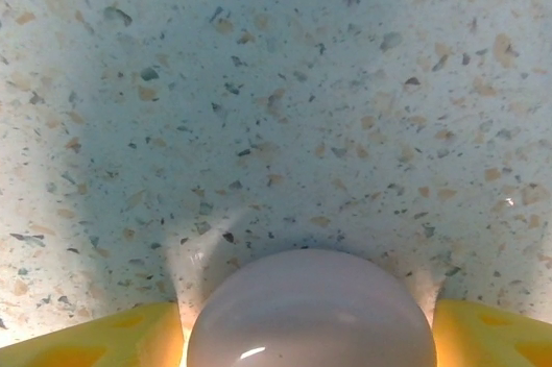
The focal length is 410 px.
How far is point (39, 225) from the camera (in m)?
0.084
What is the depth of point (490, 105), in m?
0.074
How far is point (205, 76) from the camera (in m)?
0.072
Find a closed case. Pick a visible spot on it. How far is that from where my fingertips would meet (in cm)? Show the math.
Where the fingertips would meet: at (307, 320), depth ≈ 9.3 cm
Closed case: at (310, 332), depth ≈ 7.6 cm
Forward = object depth − fingertip depth = 7.6 − 9.3 = -1.7 cm
Right of the fingertips ≈ 0.0 cm
Down from the fingertips ≈ -0.4 cm
Distance = √(forward² + right² + down²) = √((-1.7)² + 0.0² + (-0.4)²) = 1.7 cm
